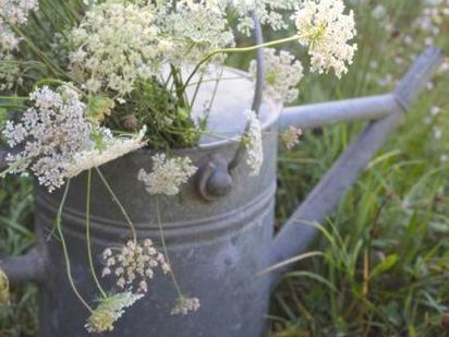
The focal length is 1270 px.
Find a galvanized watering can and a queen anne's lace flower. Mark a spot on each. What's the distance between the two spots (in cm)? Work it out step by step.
Galvanized watering can: pixel (196, 256), depth ≈ 120.5 cm
Queen anne's lace flower: pixel (49, 135), depth ≈ 98.7 cm
Offset in the image plane ≈ 16.3 cm
Depth offset = 120.5 − 98.7 = 21.8 cm
Distance = √(offset in the image plane² + depth offset²) = √(16.3² + 21.8²) = 27.2 cm
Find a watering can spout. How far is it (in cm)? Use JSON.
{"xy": [350, 157], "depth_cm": 139.6}
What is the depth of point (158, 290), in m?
1.207
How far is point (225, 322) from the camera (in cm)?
126.5
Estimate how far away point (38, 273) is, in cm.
125.7
